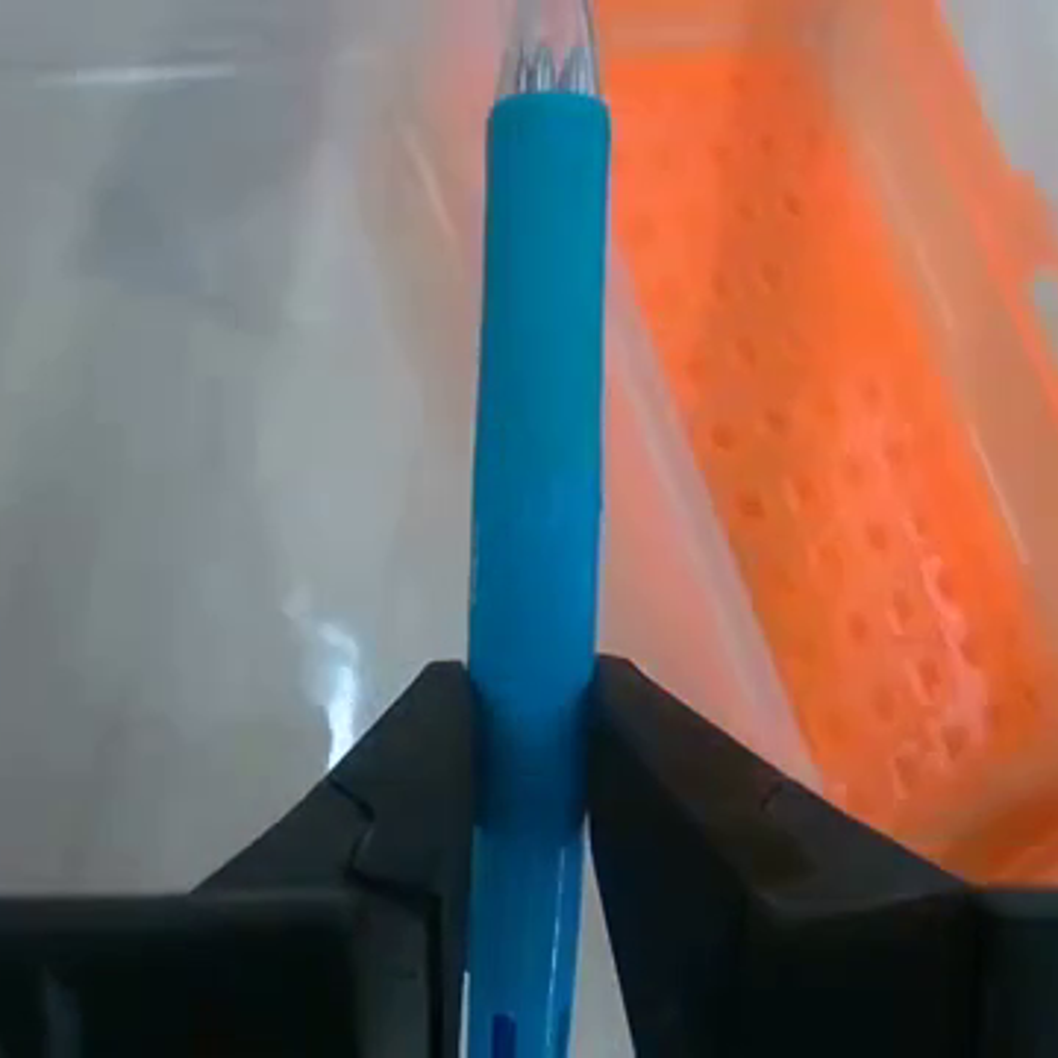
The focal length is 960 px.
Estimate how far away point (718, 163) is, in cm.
23.3
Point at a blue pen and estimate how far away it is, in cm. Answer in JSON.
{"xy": [539, 442], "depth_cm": 9.2}
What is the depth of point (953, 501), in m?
0.240
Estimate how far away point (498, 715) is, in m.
0.094
